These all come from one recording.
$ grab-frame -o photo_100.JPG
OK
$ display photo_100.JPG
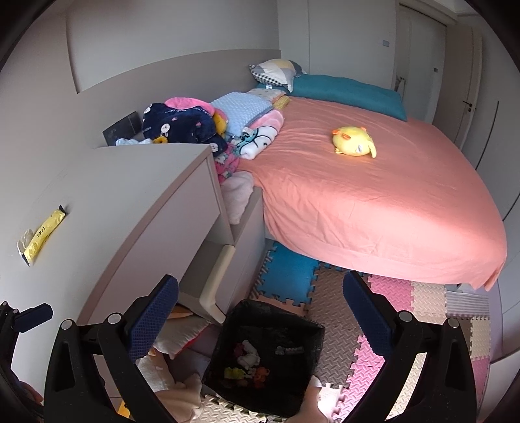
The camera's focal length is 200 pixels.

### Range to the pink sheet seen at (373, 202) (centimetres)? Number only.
64.3

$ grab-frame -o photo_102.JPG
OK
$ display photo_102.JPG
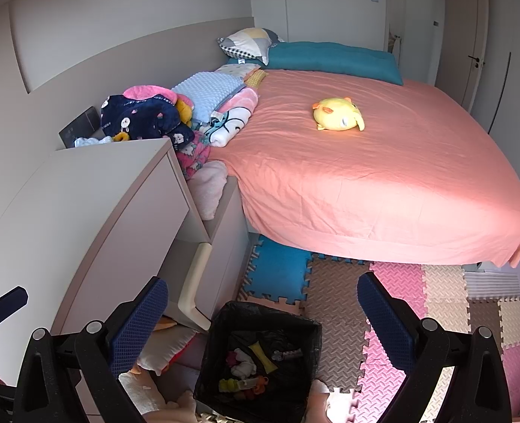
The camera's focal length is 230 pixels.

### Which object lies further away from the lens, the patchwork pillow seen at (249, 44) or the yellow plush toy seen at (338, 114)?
patchwork pillow

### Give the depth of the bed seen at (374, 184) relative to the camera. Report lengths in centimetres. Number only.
68.9

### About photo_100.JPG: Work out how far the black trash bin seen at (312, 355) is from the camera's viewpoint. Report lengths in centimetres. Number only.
52.6

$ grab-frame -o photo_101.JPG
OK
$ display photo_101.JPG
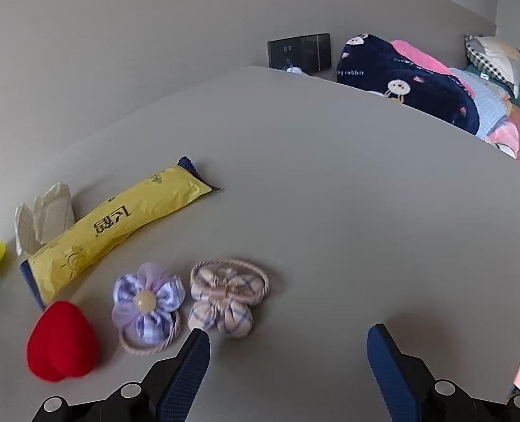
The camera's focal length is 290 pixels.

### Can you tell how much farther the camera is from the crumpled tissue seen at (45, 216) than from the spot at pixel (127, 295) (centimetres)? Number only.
5.5

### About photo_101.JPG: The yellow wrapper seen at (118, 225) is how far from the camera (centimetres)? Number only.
16.4

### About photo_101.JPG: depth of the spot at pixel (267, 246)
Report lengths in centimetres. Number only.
16.3

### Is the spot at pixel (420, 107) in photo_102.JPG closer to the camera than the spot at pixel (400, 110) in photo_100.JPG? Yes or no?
yes

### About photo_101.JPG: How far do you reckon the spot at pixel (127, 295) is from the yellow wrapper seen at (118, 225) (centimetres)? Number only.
5.0

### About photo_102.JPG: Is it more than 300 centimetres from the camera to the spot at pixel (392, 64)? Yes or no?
no

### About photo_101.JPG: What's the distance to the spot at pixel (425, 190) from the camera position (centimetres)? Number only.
18.6

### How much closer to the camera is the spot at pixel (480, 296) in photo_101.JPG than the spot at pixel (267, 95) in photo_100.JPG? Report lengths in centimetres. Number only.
110.8

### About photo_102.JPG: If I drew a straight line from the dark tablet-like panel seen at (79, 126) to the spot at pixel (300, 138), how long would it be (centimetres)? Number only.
81.5

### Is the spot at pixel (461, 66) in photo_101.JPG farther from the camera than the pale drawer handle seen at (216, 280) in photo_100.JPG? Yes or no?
yes

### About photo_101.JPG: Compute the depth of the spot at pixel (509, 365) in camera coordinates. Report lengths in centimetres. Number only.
8.8

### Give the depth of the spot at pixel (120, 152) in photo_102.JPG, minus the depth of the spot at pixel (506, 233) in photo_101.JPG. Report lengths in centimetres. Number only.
23.1

